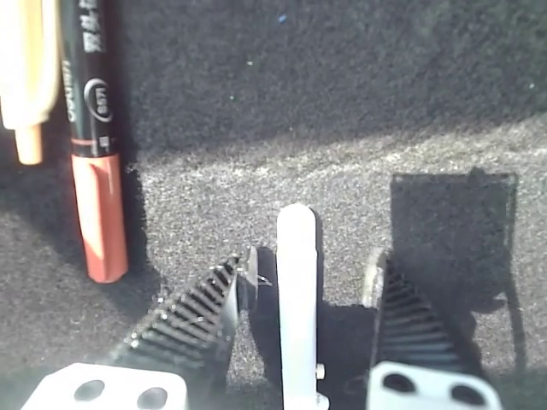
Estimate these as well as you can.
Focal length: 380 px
The worktop seen at [385, 84] is how far from the camera (cm)?
Answer:
I'd say 11.5 centimeters.
distance from camera to the ruler seen at [297, 342] (cm)?
Answer:
Around 13.3 centimeters.
depth of the spot at [366, 69]
Measure in cm.
Answer:
Around 11.4 centimeters.
Please determine whether the spot at [433, 353] is closer to the camera than the spot at [487, 305].
Answer:
yes
